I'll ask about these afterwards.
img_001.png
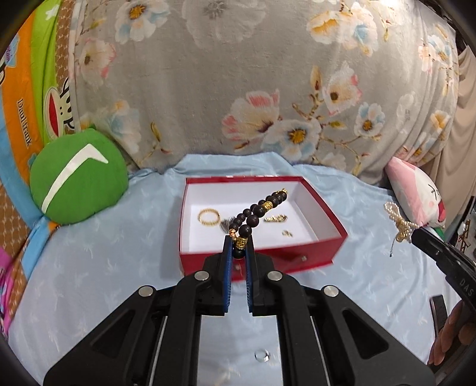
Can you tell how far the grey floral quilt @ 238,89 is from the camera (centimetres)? Looks like 46.4 centimeters.
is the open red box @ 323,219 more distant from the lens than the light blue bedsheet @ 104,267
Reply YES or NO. YES.
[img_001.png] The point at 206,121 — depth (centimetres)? Somewhere near 53.3 centimeters.
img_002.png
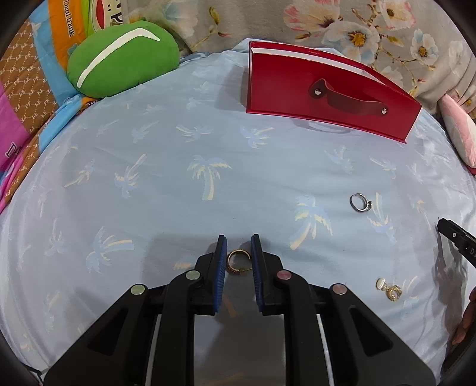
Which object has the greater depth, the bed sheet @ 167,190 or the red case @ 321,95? the red case
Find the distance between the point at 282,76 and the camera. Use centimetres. It's roughly 20.2 centimeters from the lens.
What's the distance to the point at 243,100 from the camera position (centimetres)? Approximately 27.8 centimeters.
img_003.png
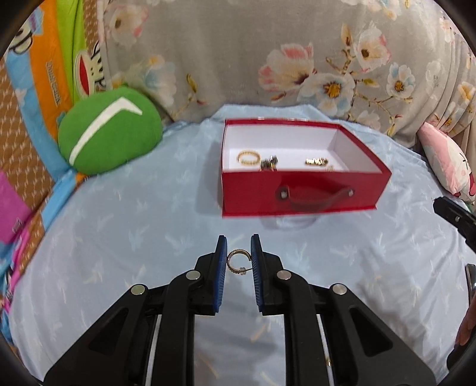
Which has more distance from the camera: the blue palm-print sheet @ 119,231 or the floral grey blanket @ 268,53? The floral grey blanket sits farther back.
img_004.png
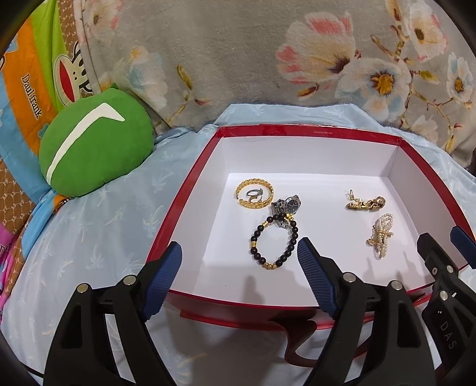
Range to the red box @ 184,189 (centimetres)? The depth is 16.7 centimeters.
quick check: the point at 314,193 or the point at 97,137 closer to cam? The point at 314,193 is closer.
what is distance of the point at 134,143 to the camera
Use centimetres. Close to 38.9 centimeters.
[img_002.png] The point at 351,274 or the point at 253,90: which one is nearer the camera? The point at 351,274 is closer.
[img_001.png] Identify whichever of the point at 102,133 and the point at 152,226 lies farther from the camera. The point at 102,133, by depth.
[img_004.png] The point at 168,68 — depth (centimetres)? 34.0 centimeters or so.
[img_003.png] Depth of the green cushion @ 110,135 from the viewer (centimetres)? The depth is 41.1 centimeters.
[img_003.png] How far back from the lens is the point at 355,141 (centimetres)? The depth is 38.0 centimeters.
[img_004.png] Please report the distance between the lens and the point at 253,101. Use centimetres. It's 40.6 centimeters away.
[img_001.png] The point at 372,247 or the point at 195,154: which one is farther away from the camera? The point at 195,154 is further away.
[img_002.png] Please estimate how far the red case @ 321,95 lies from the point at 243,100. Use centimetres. They're about 12.8 centimeters apart.
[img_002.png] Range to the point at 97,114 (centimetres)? It's about 28.4 centimeters away.
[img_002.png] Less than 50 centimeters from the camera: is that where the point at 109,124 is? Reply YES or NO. YES.
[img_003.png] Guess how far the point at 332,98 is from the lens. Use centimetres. The depth is 52.4 centimeters.
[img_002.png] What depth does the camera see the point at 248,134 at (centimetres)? It's 21.3 centimeters away.
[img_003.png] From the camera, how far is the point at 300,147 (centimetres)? It's roughly 49.0 centimeters from the lens.
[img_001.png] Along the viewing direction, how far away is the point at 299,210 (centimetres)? Around 51.8 centimeters.
